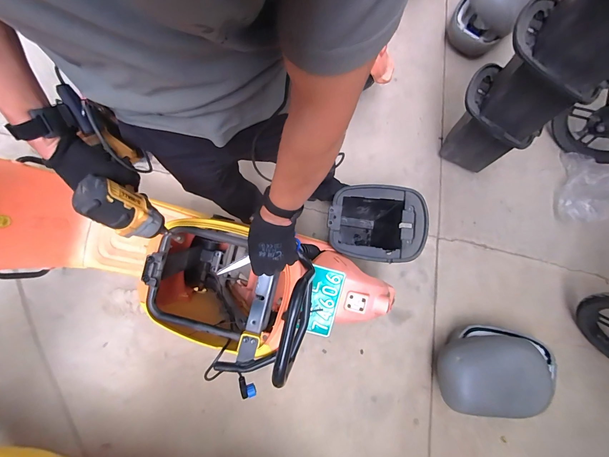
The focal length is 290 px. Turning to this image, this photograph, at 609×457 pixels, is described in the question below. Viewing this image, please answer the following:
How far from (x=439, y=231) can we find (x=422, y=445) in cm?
82.6

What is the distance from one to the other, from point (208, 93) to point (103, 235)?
0.89 metres

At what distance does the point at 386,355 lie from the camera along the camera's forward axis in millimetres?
1160

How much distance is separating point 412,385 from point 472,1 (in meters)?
1.78

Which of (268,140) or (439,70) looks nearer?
(268,140)

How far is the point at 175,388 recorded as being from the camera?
3.768ft

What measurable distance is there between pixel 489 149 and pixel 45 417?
1971 millimetres

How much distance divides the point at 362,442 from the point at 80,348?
1179 millimetres

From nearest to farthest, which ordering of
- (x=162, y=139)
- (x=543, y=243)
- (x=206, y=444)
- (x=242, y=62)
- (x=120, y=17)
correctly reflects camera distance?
(x=120, y=17) → (x=242, y=62) → (x=162, y=139) → (x=206, y=444) → (x=543, y=243)

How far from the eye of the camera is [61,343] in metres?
1.18

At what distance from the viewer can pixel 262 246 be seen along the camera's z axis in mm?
493

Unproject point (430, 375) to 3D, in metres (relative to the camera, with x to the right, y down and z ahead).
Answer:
(0.495, 0.576, 1.119)

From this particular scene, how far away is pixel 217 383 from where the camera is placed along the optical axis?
116.9 cm

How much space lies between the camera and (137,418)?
43.46 inches

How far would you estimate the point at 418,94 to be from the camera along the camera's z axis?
1415 millimetres

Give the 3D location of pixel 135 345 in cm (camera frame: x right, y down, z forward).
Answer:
(-69.5, 47.9, 117.1)

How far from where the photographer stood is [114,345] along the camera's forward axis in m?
1.18

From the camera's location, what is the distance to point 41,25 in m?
0.21

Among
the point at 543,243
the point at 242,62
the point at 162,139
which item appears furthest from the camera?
the point at 543,243

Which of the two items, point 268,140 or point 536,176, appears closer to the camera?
point 268,140

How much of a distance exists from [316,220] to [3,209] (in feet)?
3.29

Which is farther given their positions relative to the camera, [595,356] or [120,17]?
[595,356]

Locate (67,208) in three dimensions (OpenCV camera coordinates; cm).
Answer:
(-76.2, -6.5, 91.5)
